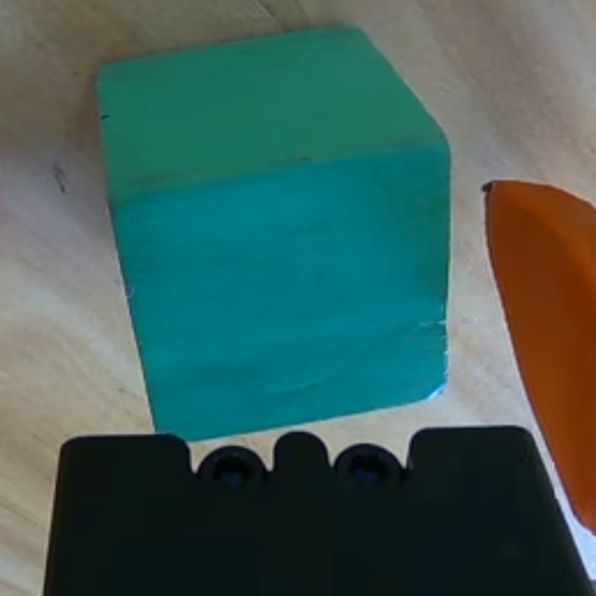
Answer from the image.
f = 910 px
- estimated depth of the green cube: 4 in.
